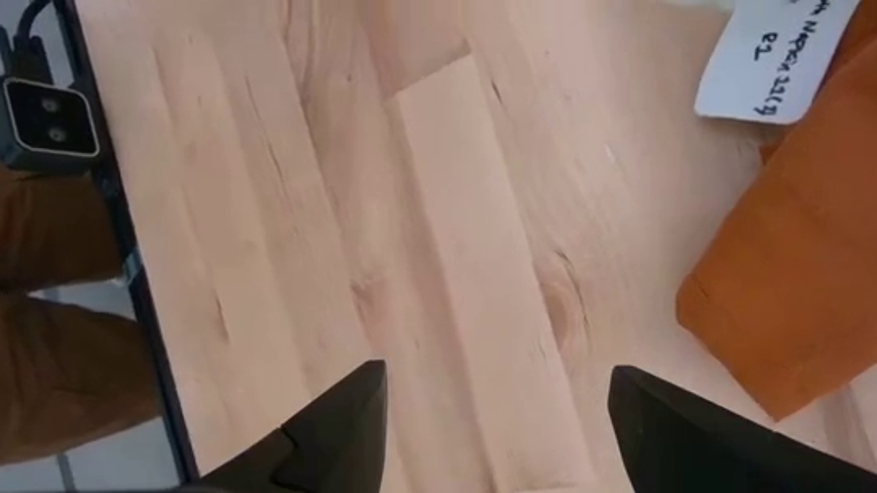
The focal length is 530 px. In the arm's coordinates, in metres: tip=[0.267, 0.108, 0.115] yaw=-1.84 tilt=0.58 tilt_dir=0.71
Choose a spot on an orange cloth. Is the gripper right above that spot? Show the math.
Orange cloth: pixel (829, 275)
Where the gripper would land: (609, 333)
Gap right in the image ~ 0.068 m
Gap up in the image ~ 0.024 m
Image right, in the arm's axes = (cos(yaw), sin(yaw)) = (cos(-1.84), sin(-1.84)) = (-0.266, -0.964)
Image up, in the arm's axes = (-sin(yaw), cos(yaw)) = (0.964, -0.266)
Move = gap right * image right + gap up * image up = 0.068 * (-0.266, -0.964) + 0.024 * (0.964, -0.266) = (0.005, -0.072) m
Target = tip + move = (0.267, 0.108) + (0.005, -0.072) = (0.272, 0.036) m
Length of the move = sqrt(0.005**2 + (-0.072)**2) = 0.072 m
Lined up (within 0.02 m)? 0.072 >= 0.02, so no
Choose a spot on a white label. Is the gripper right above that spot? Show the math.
White label: pixel (781, 34)
Where the gripper would land: (609, 333)
Gap right in the image ~ 0.056 m
Gap up in the image ~ 0.103 m
Image right, in the arm's axes = (cos(yaw), sin(yaw)) = (cos(-1.84), sin(-1.84)) = (-0.266, -0.964)
Image up, in the arm's axes = (-sin(yaw), cos(yaw)) = (0.964, -0.266)
Move = gap right * image right + gap up * image up = 0.056 * (-0.266, -0.964) + 0.103 * (0.964, -0.266) = (0.084, -0.081) m
Target = tip + move = (0.267, 0.108) + (0.084, -0.081) = (0.351, 0.027) m
Length of the move = sqrt(0.084**2 + (-0.081)**2) = 0.117 m
Lined up (within 0.02 m)? 0.117 >= 0.02, so no
